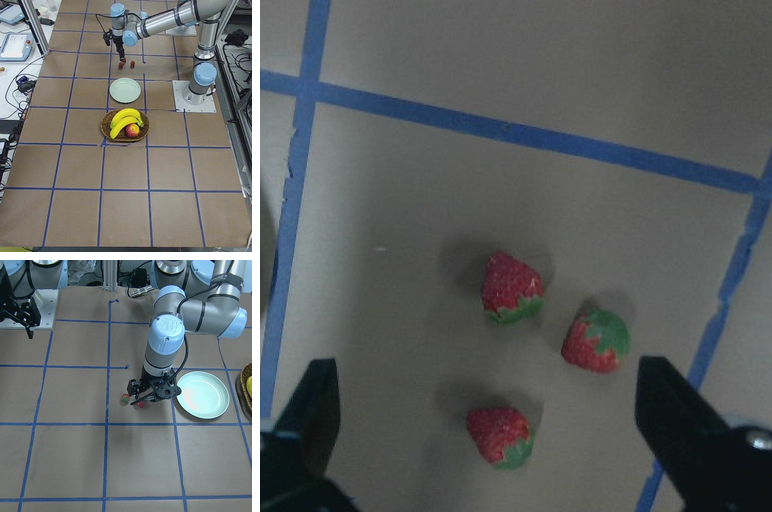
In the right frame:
What's the actual width across the berries located at x=501, y=435? Measure in inches.
1.3

